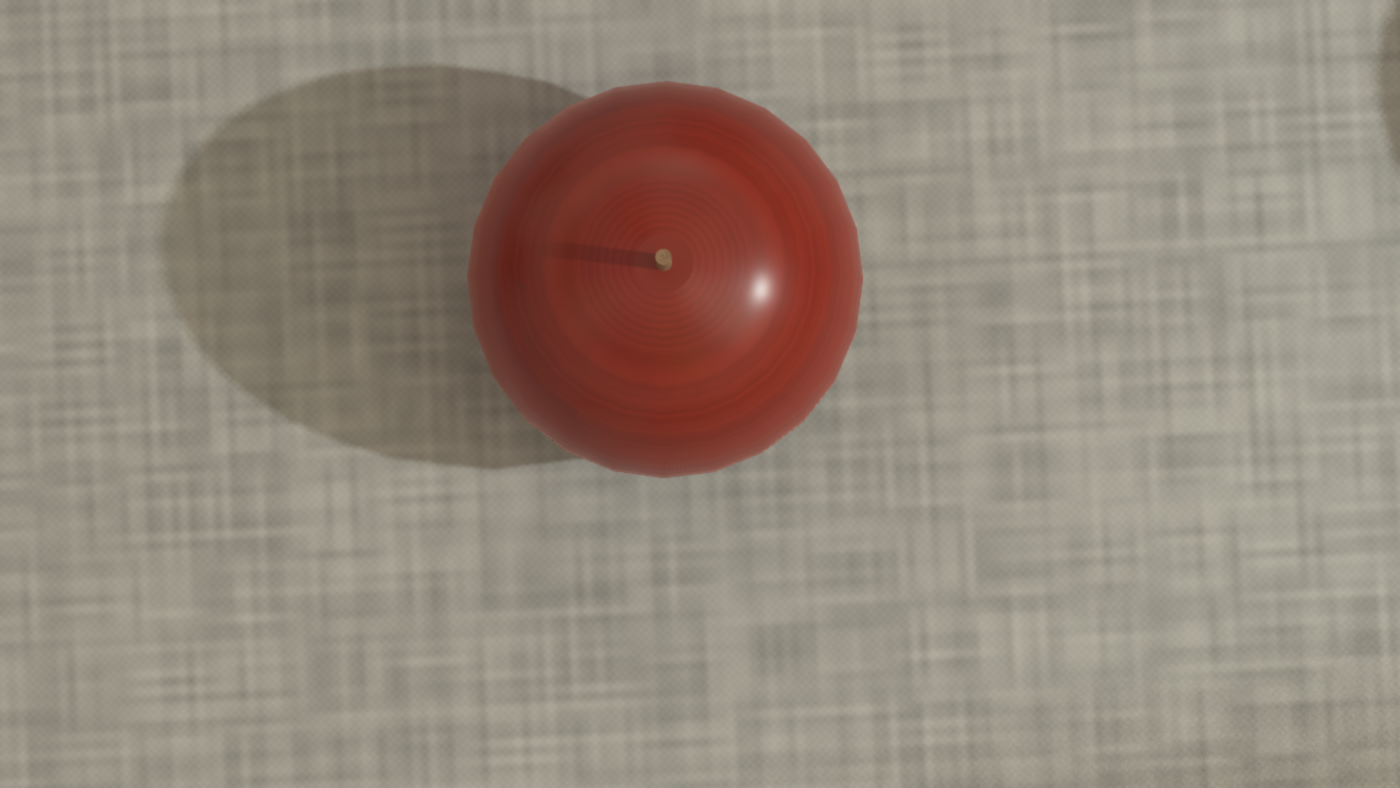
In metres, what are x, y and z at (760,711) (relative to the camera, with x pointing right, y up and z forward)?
(0.010, -0.053, 0.945)

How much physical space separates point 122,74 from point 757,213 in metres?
0.123

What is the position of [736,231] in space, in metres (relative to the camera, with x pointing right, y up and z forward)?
(0.006, 0.026, 0.893)

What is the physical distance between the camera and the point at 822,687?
37.23 inches

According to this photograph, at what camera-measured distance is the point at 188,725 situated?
94.5 cm

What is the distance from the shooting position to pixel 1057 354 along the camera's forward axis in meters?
0.950

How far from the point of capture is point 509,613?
94.7 centimetres

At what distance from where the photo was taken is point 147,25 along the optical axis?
0.954m

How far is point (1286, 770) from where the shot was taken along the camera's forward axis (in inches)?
37.19

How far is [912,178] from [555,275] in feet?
0.273

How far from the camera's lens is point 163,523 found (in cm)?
94.8

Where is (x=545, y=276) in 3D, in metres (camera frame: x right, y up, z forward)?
(-0.024, 0.019, 0.896)

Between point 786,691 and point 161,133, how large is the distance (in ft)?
0.461

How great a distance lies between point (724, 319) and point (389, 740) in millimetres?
103

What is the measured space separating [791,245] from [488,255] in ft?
0.162

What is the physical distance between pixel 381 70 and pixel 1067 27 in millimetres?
116

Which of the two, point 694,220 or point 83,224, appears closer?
point 694,220

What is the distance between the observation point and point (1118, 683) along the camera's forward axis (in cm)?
94.6

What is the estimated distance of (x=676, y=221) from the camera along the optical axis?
0.892 metres

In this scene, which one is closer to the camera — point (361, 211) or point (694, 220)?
point (694, 220)
